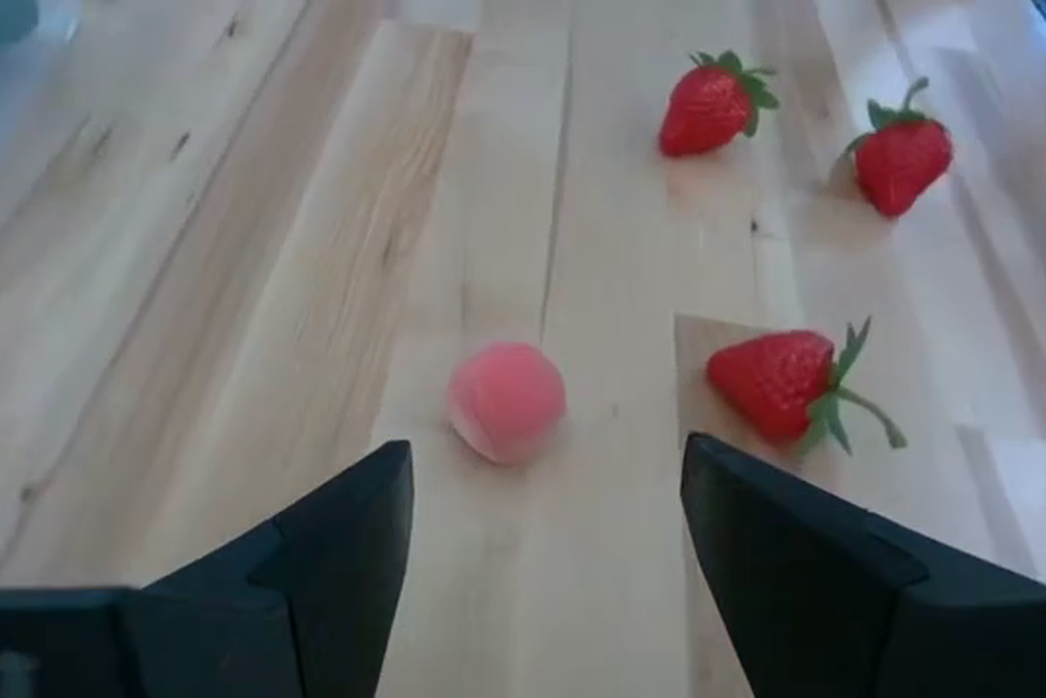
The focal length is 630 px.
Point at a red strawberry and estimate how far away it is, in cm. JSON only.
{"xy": [903, 154], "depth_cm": 23.5}
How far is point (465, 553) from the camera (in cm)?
15.8
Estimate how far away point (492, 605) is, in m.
0.15
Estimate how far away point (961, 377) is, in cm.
20.7
